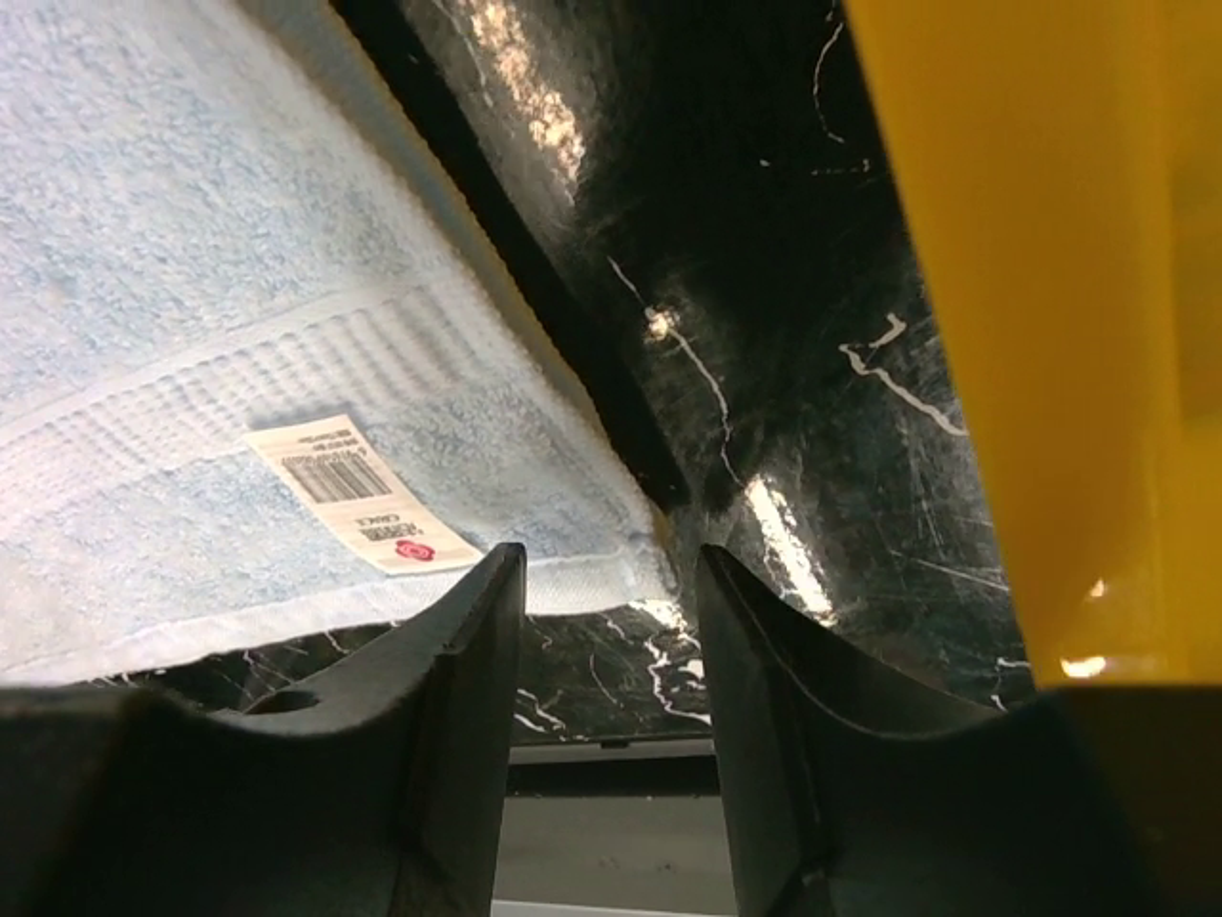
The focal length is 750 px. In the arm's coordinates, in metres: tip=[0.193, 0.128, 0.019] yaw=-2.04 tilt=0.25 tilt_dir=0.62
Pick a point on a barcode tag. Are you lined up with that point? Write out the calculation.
Barcode tag: at (325, 459)
Where the gripper would land: (612, 554)
Gap right in the picture ≈ -0.058 m
Gap up in the picture ≈ 0.017 m
Picture right, in the arm's axes = (cos(yaw), sin(yaw)) = (cos(-2.04), sin(-2.04)) = (-0.452, -0.892)
Picture up, in the arm's axes = (-sin(yaw), cos(yaw)) = (0.892, -0.452)
Move = gap right × picture right + gap up × picture up = -0.058 × (-0.452, -0.892) + 0.017 × (0.892, -0.452) = (0.041, 0.044) m
Goal = tip + move = (0.193, 0.128) + (0.041, 0.044) = (0.234, 0.172) m
Distance to move = √(0.041² + 0.044²) = 0.060 m
Lined up (within 0.02 m)? 0.060 ≥ 0.02, so no
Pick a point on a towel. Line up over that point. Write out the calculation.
Towel: at (239, 249)
Where the gripper would land: (612, 554)
Gap right in the picture ≈ -0.058 m
Gap up in the picture ≈ 0.061 m
Picture right, in the arm's axes = (cos(yaw), sin(yaw)) = (cos(-2.04), sin(-2.04)) = (-0.452, -0.892)
Picture up, in the arm's axes = (-sin(yaw), cos(yaw)) = (0.892, -0.452)
Move = gap right × picture right + gap up × picture up = -0.058 × (-0.452, -0.892) + 0.061 × (0.892, -0.452) = (0.081, 0.024) m
Goal = tip + move = (0.193, 0.128) + (0.081, 0.024) = (0.274, 0.152) m
Distance to move = √(0.081² + 0.024²) = 0.084 m
Already lined up (within 0.02 m)? 0.084 ≥ 0.02, so no
